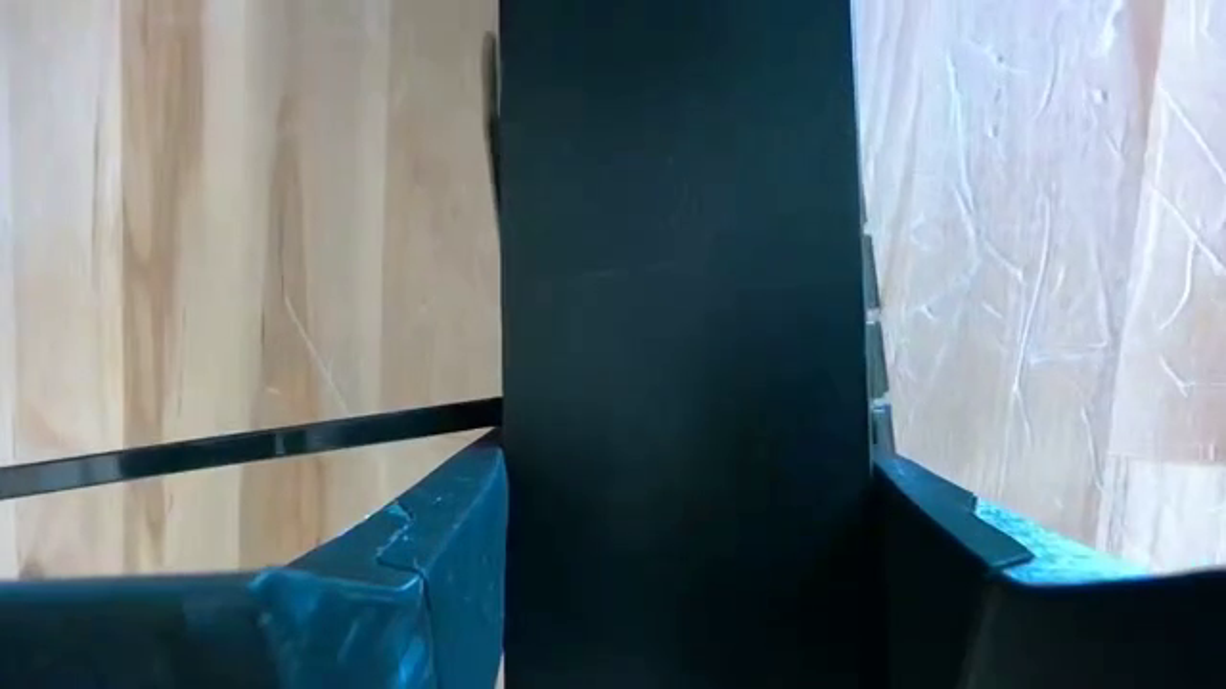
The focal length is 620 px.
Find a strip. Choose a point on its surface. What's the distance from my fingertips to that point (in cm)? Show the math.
Where the fingertips would meet: at (674, 450), depth ≈ 10.9 cm
Strip: at (682, 288), depth ≈ 8.6 cm
Ahead = object depth − fingertip depth = 8.6 − 10.9 = -2.3 cm
Right of the fingertips ≈ -0.1 cm
Down from the fingertips ≈ -2.6 cm
Distance = √(ahead² + right² + down²) = √((-2.3)² + (-0.1)² + (-2.6)²) = 3.5 cm
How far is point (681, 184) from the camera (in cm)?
8.7
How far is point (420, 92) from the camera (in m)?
0.161
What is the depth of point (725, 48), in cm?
8.7
